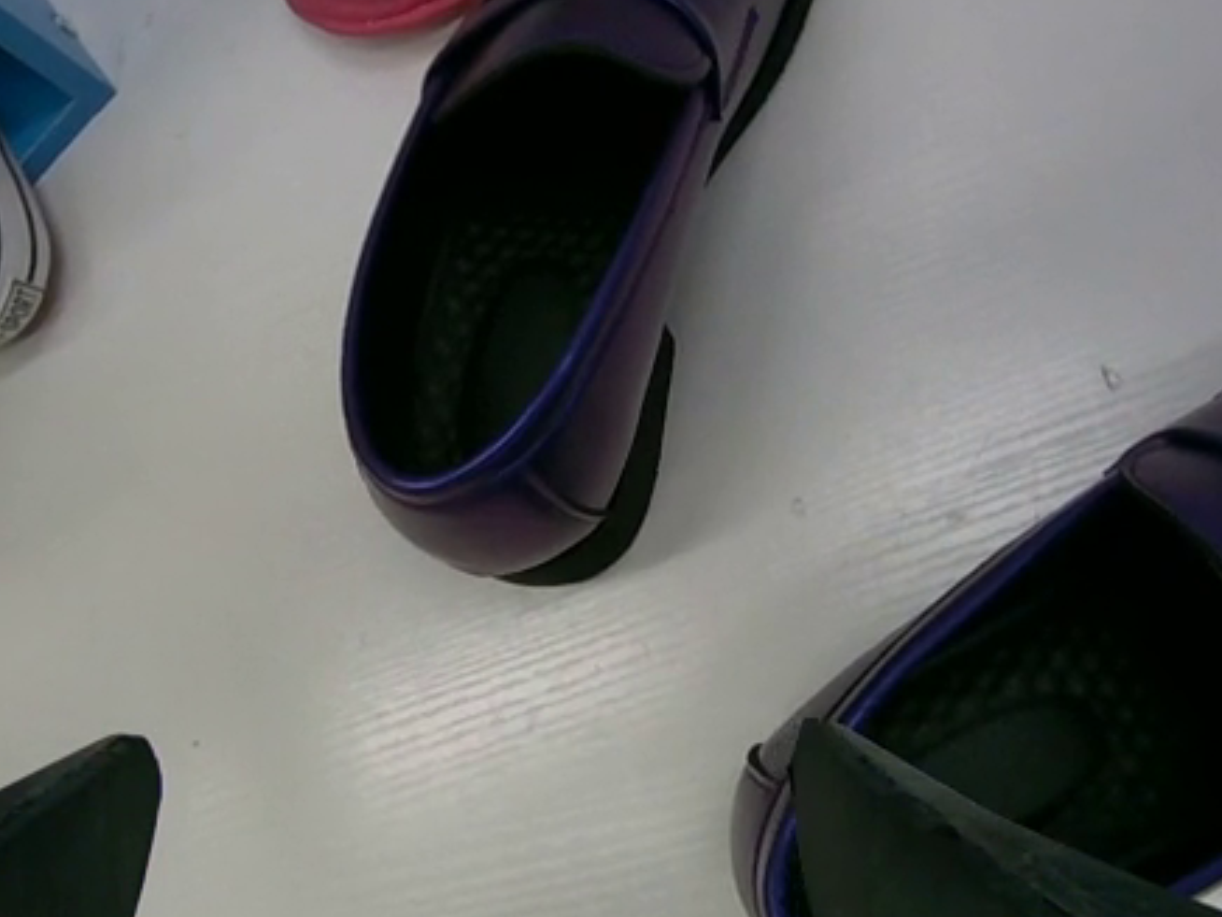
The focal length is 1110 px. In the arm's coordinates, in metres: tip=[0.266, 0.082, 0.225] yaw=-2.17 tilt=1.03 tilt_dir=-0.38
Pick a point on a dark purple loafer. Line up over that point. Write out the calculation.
Dark purple loafer: at (508, 351)
Spot straight below the gripper: (727, 750)
Offset right in the image ≈ -0.053 m
Offset up in the image ≈ 0.118 m
Image right, in the arm's axes = (cos(yaw), sin(yaw)) = (cos(-2.17), sin(-2.17)) = (-0.564, -0.826)
Image up, in the arm's axes = (-sin(yaw), cos(yaw)) = (0.826, -0.564)
Move = offset right * image right + offset up * image up = -0.053 * (-0.564, -0.826) + 0.118 * (0.826, -0.564) = (0.127, -0.023) m
Goal = tip + move = (0.266, 0.082) + (0.127, -0.023) = (0.393, 0.059) m
Length of the move = sqrt(0.127^2 + (-0.023)^2) = 0.129 m
Already lined up (within 0.02 m)? 0.129 >= 0.02, so no
